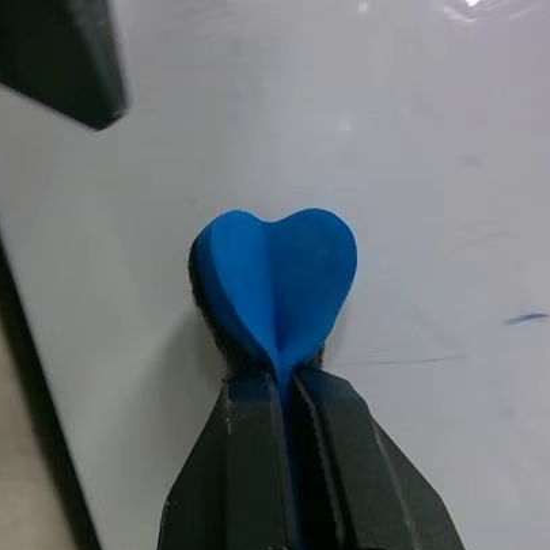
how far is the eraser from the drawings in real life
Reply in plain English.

Straight line: 52 millimetres.

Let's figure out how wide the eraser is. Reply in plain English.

Probably around 34 millimetres.

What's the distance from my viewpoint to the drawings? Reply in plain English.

It's roughly 110 millimetres from the lens.

